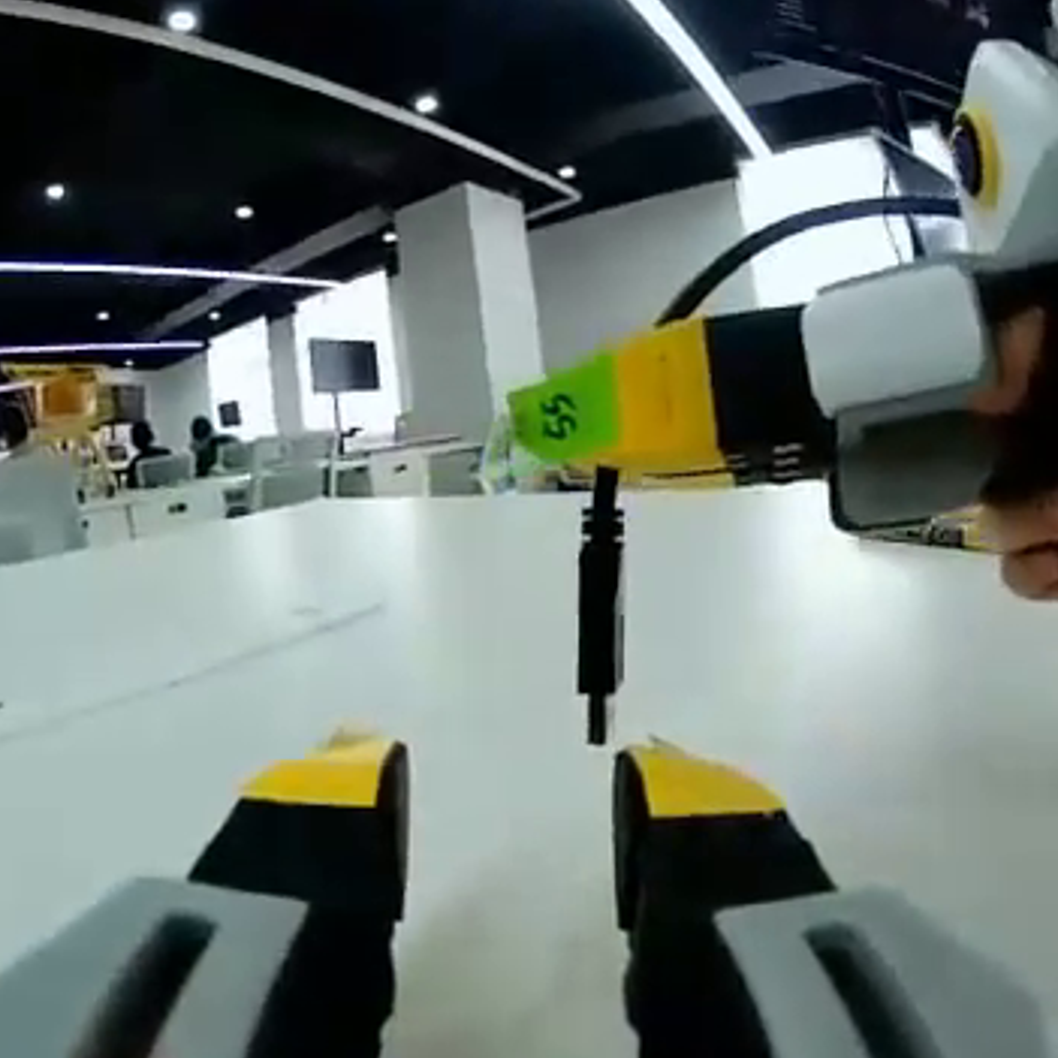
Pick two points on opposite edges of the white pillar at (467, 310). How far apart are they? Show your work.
Actual size ≈ 94.0 cm
Endpoints: (404, 314), (534, 306)
Apparent size = √((534 − 404)² + (314 − 306)²) = 130 px
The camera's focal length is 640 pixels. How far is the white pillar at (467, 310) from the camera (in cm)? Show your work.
Distance from the camera = focal length × actual size ÷ apparent size = 640 × 94.0 ÷ 130 = 462.8 cm
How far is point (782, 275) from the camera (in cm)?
429.1
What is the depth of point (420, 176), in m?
4.53
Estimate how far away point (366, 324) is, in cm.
612.0
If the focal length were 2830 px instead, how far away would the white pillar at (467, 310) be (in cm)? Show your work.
Distance from the camera = focal length × actual size ÷ apparent size = 2830 × 94.0 ÷ 130 = 2046.3 cm
